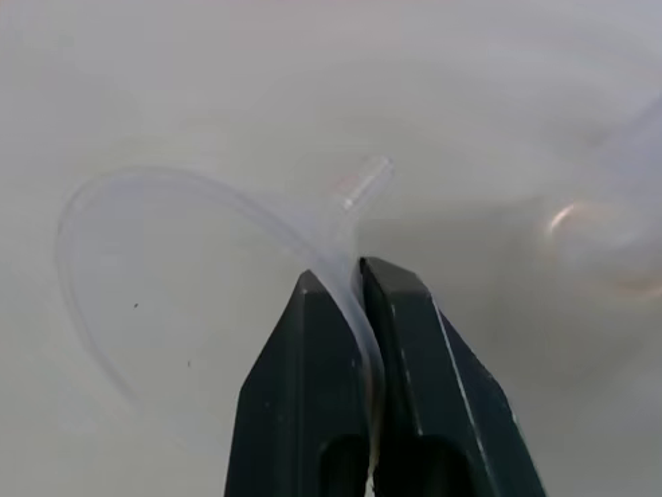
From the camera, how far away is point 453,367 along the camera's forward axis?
2.55 inches

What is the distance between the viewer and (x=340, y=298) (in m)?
0.075

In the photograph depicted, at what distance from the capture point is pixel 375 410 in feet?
0.219

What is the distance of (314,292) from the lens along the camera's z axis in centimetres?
7.4

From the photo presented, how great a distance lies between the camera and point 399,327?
0.226 feet

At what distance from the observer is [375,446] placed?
6.7cm

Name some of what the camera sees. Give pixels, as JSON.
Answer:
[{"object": "funnel", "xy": [200, 274]}]

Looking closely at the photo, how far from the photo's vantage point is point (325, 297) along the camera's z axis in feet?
0.242
